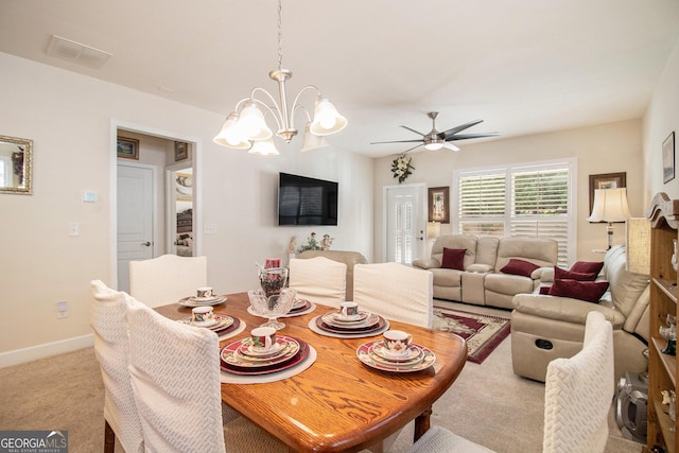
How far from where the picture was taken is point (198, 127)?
150 inches

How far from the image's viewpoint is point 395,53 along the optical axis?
266 centimetres

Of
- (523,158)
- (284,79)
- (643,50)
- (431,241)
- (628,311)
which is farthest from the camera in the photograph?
(431,241)

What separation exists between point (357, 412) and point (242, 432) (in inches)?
22.9

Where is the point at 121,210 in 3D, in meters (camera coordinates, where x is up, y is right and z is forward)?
(0.22, -3.04, 4.37)

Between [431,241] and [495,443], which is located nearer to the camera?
[495,443]

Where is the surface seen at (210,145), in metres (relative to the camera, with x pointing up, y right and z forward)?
(1.01, -1.61, 3.91)

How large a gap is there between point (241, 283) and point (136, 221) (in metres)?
1.84

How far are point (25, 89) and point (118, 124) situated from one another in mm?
678

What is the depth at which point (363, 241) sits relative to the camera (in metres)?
6.66

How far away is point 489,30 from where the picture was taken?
2.34 metres

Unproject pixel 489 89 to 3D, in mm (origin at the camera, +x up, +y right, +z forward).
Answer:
(1473, 1616, 3369)

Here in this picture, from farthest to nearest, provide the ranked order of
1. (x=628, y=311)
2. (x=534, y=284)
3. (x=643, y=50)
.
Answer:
1. (x=534, y=284)
2. (x=643, y=50)
3. (x=628, y=311)

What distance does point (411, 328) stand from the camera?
4.52 ft

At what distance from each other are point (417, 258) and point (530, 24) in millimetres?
4650

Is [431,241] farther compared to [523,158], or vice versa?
[431,241]

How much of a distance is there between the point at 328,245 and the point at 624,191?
13.2 feet

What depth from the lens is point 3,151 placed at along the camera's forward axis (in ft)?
8.52

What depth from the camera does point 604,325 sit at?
75 centimetres

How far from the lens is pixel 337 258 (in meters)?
3.16

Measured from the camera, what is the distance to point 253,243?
436cm

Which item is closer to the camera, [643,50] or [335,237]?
[643,50]

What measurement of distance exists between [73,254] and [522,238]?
5683 millimetres
